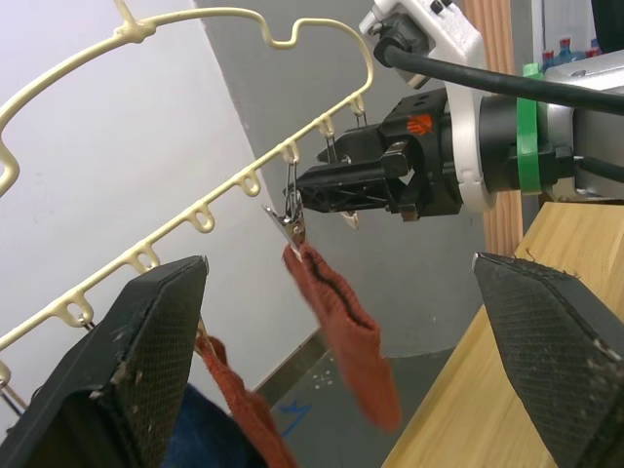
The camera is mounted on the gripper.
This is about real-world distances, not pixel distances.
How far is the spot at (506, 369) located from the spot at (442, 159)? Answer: 11.7 cm.
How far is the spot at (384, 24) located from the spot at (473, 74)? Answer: 5.5 cm.
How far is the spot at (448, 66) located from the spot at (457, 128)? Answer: 4.8 cm.
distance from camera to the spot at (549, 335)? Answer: 7.2 cm.
